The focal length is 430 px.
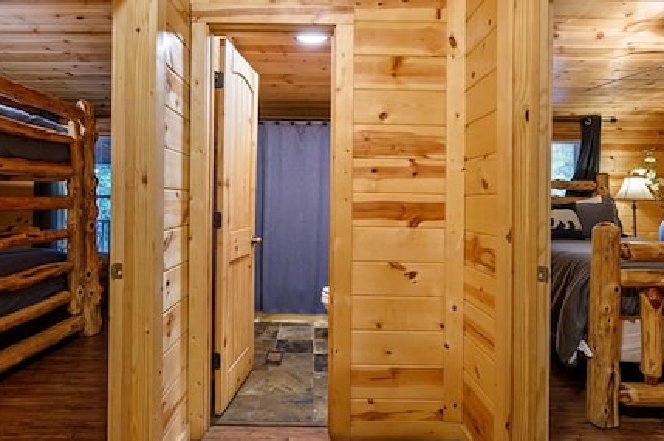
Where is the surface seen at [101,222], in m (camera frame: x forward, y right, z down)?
(5.37, -2.94, 0.01)

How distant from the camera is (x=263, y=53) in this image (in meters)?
3.23

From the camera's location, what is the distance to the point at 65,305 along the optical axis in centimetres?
353

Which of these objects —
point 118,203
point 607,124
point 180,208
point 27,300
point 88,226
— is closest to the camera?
point 118,203

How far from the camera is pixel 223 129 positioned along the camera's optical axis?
229 cm

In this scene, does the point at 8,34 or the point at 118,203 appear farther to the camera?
the point at 8,34

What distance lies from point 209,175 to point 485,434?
1.69 meters

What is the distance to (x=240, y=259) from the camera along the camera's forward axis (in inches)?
109

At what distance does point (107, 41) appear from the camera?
3400 mm

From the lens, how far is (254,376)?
2.87 metres

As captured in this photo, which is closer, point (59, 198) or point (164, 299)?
point (164, 299)

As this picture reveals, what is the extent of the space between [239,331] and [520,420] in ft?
5.49

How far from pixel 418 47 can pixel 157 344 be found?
1.76 metres

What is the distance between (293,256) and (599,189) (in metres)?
3.60

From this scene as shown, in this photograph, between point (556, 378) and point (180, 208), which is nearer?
point (180, 208)

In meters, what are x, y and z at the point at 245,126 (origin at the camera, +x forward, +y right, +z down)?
(2.75, -0.56, -0.61)

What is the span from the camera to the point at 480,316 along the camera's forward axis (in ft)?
6.28

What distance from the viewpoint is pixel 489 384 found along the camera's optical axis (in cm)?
183

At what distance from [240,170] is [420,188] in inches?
45.3

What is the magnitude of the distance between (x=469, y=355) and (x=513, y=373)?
42 cm

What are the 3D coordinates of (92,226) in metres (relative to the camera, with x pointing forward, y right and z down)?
(3.72, -2.12, 0.05)

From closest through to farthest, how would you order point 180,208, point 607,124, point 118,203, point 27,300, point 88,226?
point 118,203
point 180,208
point 27,300
point 88,226
point 607,124

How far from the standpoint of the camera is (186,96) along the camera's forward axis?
199 cm
